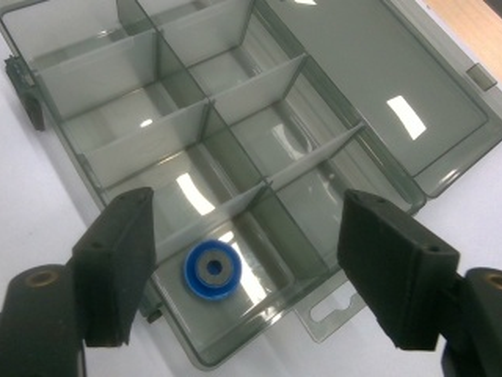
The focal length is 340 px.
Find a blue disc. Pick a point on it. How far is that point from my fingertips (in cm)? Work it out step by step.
Where the fingertips would meet: pixel (242, 208), depth ≈ 11.2 cm
Blue disc: pixel (212, 263), depth ≈ 17.0 cm
Forward = object depth - fingertip depth = 17.0 - 11.2 = 5.8 cm
Right of the fingertips ≈ -1.0 cm
Down from the fingertips ≈ 3.1 cm
Distance = √(forward² + right² + down²) = √(5.8² + (-1.0)² + 3.1²) = 6.7 cm
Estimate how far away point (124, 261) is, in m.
0.072
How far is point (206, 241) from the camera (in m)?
0.171
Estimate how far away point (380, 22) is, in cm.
25.5
